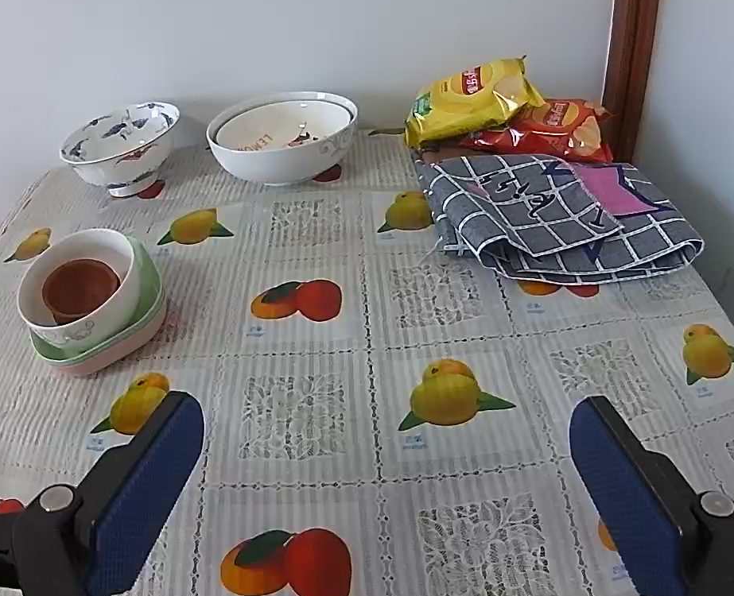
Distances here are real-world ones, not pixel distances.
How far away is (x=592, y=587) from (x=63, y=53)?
2.929 ft

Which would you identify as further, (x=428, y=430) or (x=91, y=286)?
(x=91, y=286)

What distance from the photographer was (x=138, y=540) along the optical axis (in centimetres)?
8.1

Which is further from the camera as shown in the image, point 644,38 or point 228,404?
point 644,38

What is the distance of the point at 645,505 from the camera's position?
0.248 ft

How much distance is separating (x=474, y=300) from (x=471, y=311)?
0.047 ft

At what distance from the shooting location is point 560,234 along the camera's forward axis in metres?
0.450

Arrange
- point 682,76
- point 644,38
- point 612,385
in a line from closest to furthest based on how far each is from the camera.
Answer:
point 612,385 < point 682,76 < point 644,38

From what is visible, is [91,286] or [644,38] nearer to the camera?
[91,286]

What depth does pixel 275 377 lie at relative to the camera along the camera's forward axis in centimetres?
38.5

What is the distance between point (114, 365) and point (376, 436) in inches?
9.53

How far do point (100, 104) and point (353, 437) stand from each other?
65.1cm

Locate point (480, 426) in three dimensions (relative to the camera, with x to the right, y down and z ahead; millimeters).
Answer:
(81, 94, 341)

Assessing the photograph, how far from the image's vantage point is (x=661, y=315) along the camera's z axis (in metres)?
0.403

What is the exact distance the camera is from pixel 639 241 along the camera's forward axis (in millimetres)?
432

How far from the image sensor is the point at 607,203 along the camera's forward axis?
0.474m

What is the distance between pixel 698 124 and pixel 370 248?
0.490 m

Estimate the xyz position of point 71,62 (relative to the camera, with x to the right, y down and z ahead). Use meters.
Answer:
(-0.466, -0.355, 0.595)

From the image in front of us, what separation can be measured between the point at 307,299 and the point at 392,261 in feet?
0.304

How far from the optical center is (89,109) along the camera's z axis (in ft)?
2.131

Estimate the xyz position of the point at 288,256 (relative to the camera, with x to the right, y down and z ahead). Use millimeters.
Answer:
(-80, -42, 492)

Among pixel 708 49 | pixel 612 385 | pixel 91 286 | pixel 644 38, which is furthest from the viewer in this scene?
pixel 644 38

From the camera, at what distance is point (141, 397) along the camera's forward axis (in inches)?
14.58
